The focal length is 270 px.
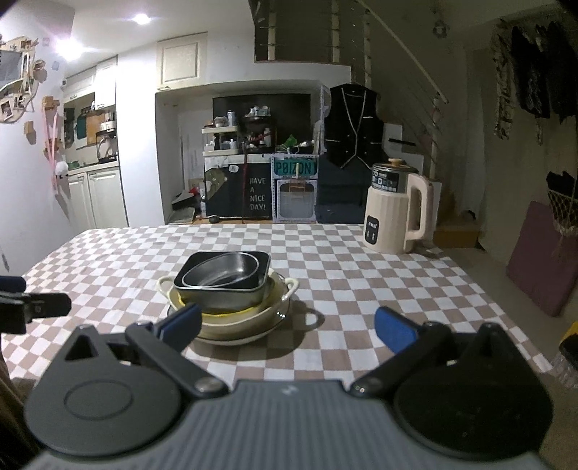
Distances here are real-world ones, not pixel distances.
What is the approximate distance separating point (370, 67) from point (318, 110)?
24.84 inches

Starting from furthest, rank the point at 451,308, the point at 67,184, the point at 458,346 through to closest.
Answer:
the point at 67,184, the point at 451,308, the point at 458,346

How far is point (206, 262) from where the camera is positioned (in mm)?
405

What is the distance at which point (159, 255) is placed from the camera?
25.92 inches

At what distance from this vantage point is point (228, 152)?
2.222m

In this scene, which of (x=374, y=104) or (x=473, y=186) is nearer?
(x=374, y=104)

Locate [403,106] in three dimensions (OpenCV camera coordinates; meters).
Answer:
(1.008, -1.222, 1.988)

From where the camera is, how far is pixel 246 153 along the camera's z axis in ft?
7.323

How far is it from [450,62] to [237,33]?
203.8cm

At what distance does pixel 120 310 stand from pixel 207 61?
2.151m

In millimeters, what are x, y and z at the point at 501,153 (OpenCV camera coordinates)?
(2193, -948, 2005)

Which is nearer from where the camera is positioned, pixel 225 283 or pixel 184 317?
pixel 184 317

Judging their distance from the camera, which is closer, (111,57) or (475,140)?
(111,57)

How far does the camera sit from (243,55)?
5.801ft

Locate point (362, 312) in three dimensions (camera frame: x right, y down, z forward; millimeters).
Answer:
(127, 116, 448)

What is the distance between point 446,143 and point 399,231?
7.260 ft

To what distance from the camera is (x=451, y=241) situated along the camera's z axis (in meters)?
2.494

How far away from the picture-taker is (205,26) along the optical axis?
5.062 feet

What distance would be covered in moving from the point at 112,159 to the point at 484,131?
13.041 ft

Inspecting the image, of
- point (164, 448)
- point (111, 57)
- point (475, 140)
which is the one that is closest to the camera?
point (164, 448)

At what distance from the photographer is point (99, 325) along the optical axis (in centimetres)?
38.6

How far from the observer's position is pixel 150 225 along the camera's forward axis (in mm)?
2369

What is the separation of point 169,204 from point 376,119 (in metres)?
2.046
